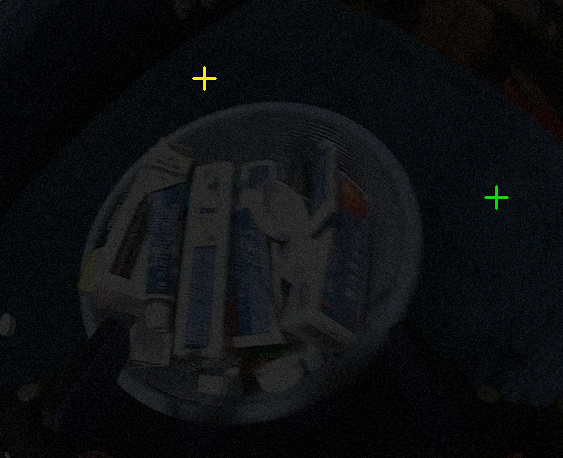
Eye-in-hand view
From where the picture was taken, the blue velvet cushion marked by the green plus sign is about 0.244 m away.
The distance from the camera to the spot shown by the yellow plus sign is 0.438 m.
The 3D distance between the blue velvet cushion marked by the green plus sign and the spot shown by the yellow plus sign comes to 0.412 m.
